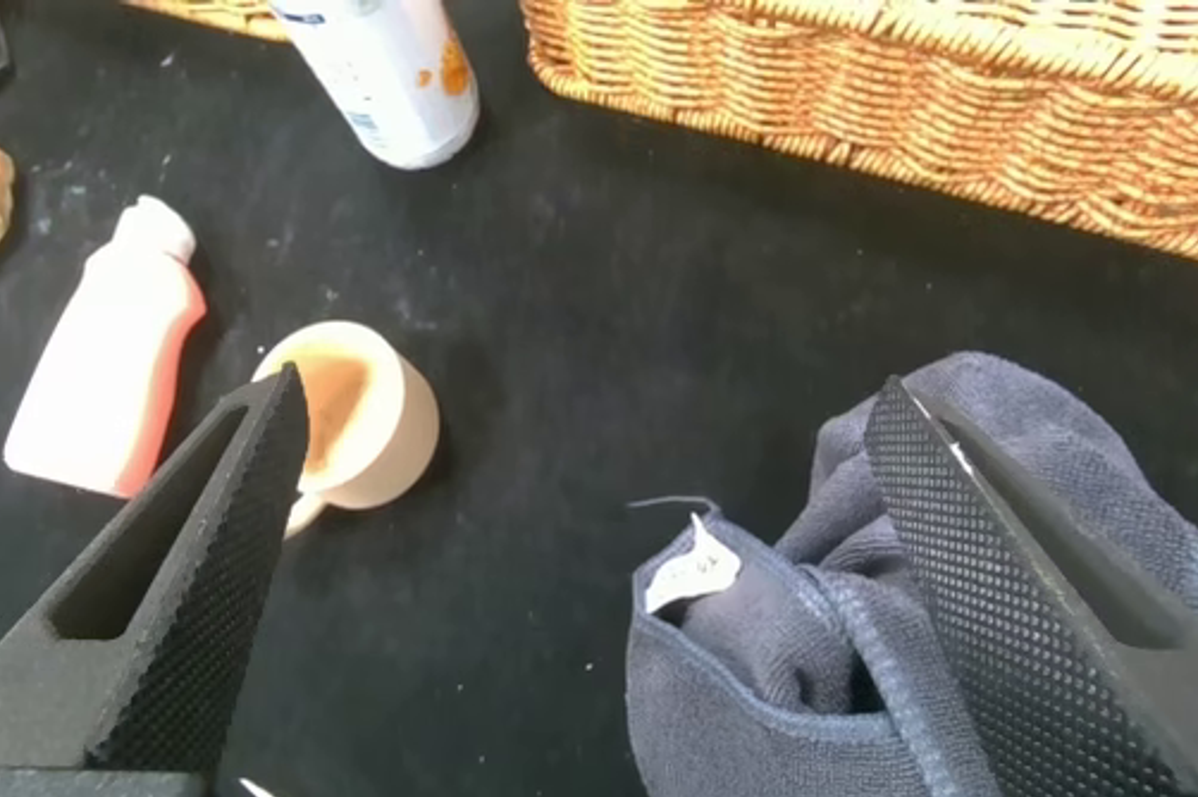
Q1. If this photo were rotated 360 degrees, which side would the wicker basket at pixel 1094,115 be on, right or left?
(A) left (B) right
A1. (B) right

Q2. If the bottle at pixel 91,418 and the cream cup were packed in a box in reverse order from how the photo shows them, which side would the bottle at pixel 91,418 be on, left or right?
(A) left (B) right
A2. (B) right

